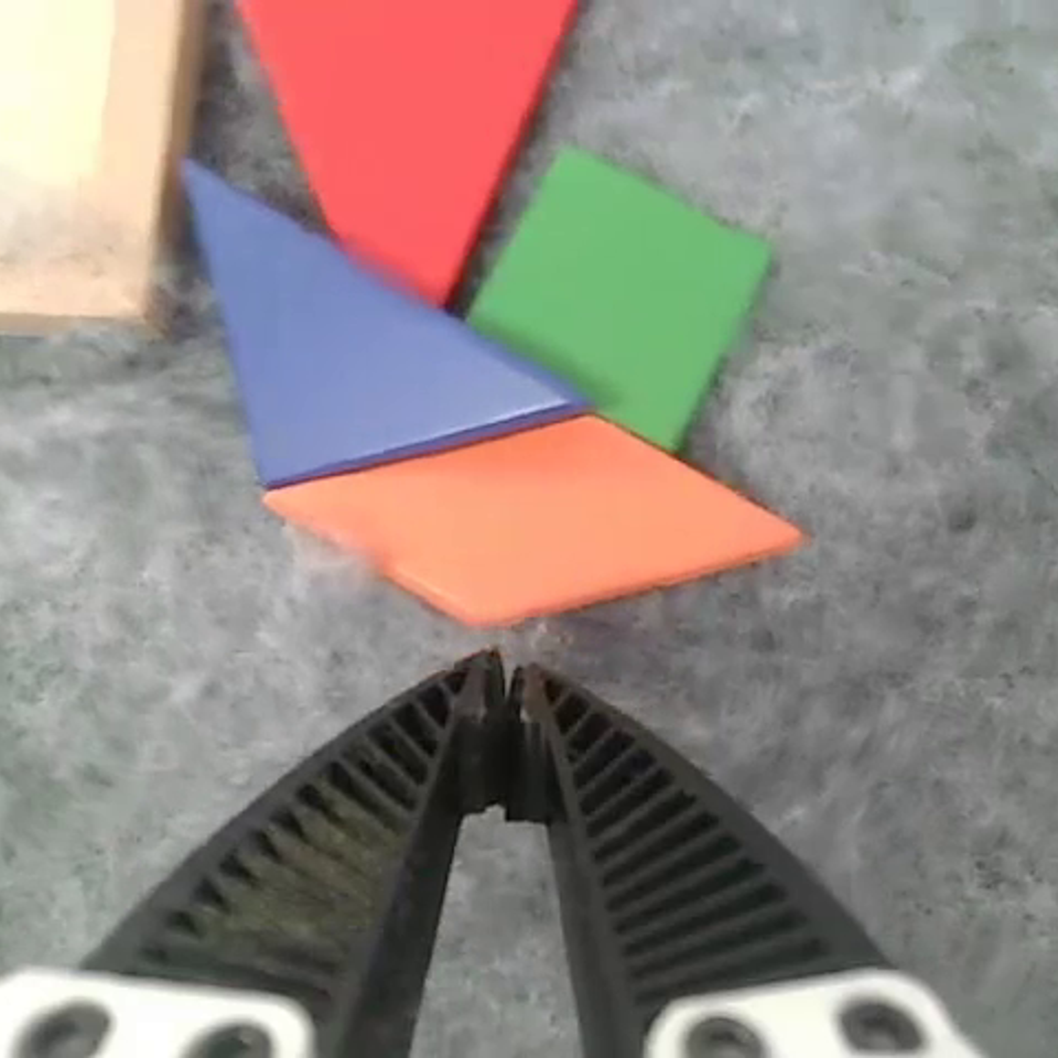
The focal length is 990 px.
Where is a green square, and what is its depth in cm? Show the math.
Location: (624, 289)
Opposite edges: (512, 235), (727, 351)
Span in pixels = sqrt((727 - 512)^2 + (351 - 235)^2) = 244 px
True span ≈ 3.6 cm
Distance = focal length * true span / span in pixels = 990 * 3.6 / 244 = 14.6 cm
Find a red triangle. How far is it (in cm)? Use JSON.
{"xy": [411, 113], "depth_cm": 14.8}
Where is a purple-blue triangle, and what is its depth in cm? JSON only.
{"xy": [344, 355], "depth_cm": 13.5}
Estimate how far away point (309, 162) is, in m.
0.14
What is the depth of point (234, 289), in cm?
13.7
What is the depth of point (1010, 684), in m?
0.14
